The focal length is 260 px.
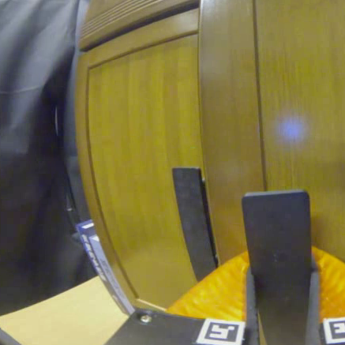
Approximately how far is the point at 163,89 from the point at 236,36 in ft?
0.482

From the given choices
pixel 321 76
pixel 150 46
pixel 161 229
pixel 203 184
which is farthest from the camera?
pixel 161 229

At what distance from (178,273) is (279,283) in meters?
0.245

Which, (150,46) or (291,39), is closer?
(291,39)

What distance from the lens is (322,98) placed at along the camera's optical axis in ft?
0.408

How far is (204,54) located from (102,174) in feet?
0.899

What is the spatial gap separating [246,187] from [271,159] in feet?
0.085

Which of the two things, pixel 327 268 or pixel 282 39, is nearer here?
pixel 327 268

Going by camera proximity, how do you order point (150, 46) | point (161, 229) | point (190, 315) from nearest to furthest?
point (190, 315) → point (150, 46) → point (161, 229)

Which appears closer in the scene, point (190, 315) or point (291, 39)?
point (190, 315)

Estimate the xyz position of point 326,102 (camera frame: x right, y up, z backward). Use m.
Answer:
(0.089, 0.047, -0.124)

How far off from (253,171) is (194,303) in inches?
3.73

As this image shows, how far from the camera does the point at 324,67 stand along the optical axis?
12.0 cm

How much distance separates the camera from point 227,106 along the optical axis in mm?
151

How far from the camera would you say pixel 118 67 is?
32.2 cm

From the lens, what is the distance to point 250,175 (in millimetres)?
152

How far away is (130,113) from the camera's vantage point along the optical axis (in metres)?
0.317

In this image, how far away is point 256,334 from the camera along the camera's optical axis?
0.240ft

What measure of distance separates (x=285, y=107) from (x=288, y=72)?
0.026m

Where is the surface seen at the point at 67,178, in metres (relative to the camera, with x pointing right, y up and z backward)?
(-0.368, -0.029, -0.823)

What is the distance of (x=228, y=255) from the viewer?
170 mm

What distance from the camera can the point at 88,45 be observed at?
36.2cm

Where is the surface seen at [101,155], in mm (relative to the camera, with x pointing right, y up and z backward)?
(-108, 26, -369)
